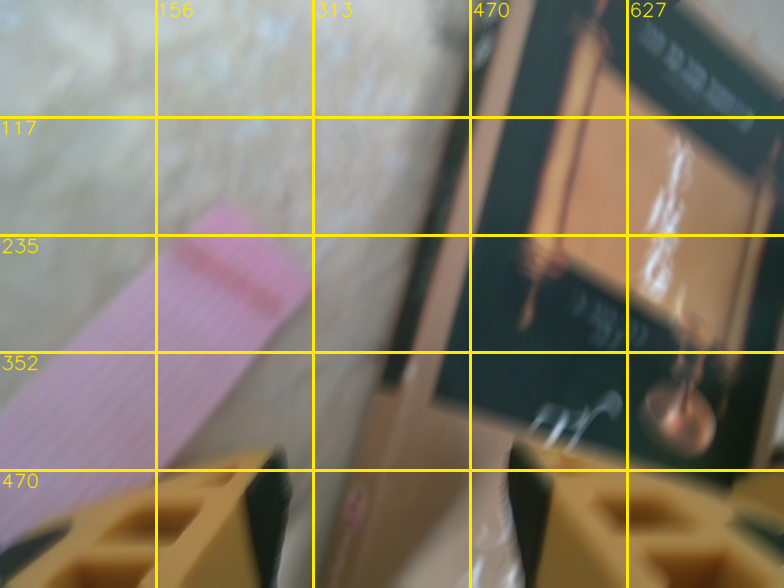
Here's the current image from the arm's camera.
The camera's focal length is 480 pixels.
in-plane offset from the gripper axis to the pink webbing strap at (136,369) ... 5 cm left and 2 cm up
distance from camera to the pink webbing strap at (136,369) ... 8 cm
